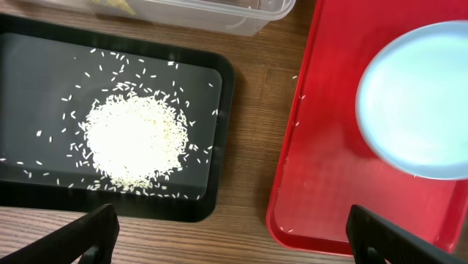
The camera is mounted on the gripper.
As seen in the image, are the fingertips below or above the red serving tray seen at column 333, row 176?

below

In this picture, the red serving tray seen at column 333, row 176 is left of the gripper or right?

right

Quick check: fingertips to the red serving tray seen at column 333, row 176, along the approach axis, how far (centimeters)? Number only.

19.5

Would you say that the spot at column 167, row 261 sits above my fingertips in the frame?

no

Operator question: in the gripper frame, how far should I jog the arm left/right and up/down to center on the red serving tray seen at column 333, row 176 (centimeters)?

right: 13.7; down: 12.4

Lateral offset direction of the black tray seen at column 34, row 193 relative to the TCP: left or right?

left

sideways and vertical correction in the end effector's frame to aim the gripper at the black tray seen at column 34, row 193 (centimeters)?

left: 22.8; down: 10.9

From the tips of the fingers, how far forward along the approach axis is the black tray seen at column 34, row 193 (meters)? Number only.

0.140

